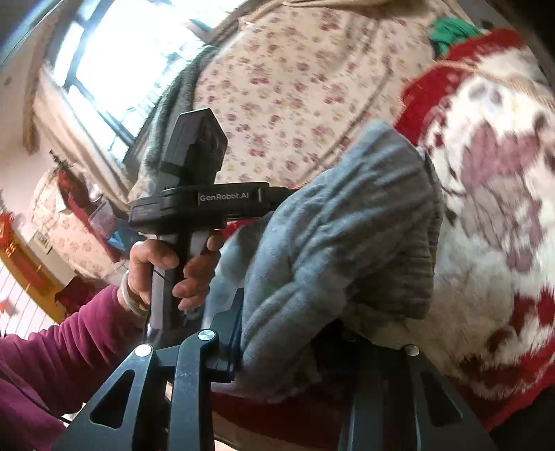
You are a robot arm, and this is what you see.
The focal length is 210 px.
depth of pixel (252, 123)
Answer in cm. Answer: Approximately 54.4 cm
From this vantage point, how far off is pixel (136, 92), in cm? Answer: Approximately 101.2 cm
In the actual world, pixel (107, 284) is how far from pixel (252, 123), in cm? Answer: Approximately 179.1 cm
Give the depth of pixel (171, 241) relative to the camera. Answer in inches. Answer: Approximately 6.3 in
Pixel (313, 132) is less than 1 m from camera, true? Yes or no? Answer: Yes
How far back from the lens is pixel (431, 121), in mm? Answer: Approximately 236 mm
